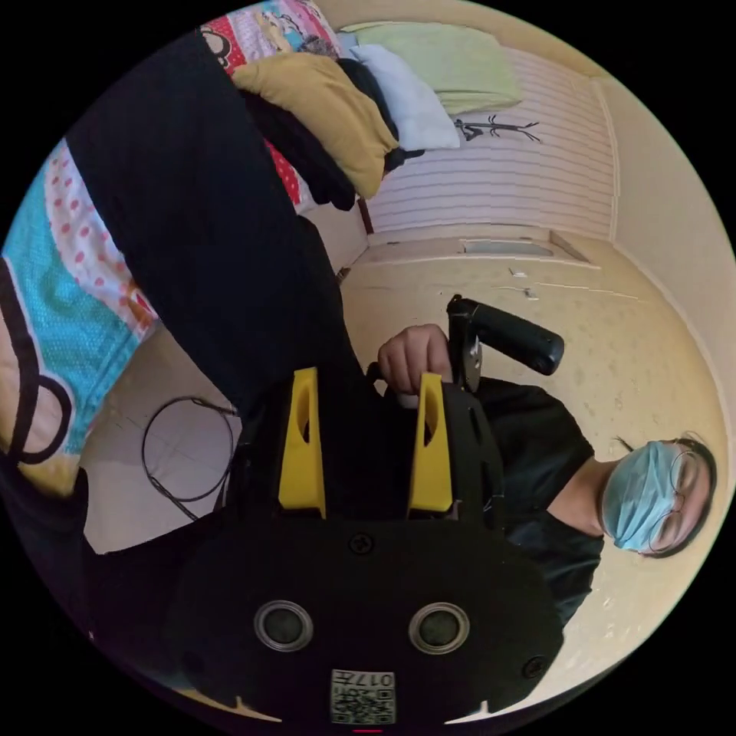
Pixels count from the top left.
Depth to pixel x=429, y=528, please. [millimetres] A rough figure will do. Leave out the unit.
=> 49
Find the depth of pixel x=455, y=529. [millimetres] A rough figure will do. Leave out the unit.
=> 48
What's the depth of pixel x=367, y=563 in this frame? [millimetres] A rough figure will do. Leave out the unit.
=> 42
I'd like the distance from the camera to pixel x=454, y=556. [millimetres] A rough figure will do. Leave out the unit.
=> 42
